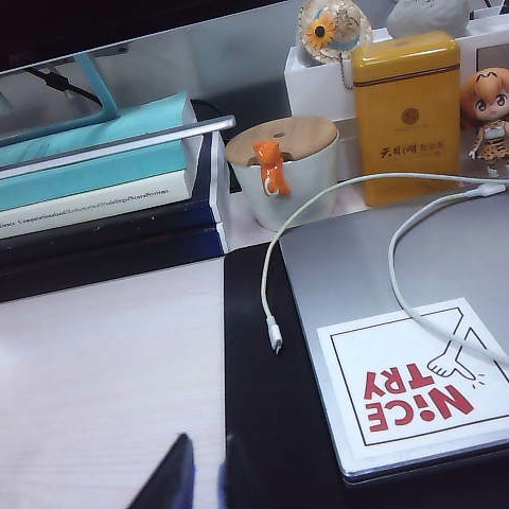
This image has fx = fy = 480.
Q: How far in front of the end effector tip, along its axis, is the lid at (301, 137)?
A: 36.2 cm along the approach axis.
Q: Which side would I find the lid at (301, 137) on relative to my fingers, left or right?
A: Right, as far as I can tell.
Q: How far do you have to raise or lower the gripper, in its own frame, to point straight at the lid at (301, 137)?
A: Move 5.6 cm down.
